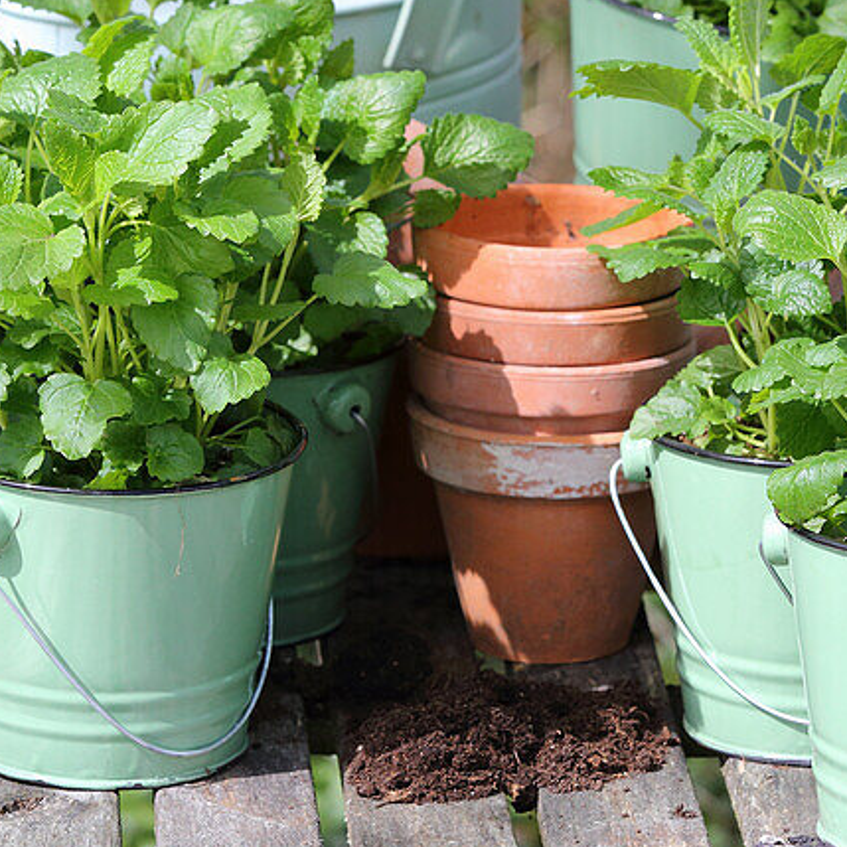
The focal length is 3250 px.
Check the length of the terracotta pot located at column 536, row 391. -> It's 9 cm long.
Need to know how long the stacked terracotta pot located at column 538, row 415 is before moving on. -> About 18 cm.
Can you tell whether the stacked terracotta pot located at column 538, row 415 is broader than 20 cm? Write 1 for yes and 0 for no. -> 0
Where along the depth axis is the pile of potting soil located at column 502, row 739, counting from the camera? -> Close to 119 cm.
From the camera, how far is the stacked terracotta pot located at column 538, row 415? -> Around 122 cm.
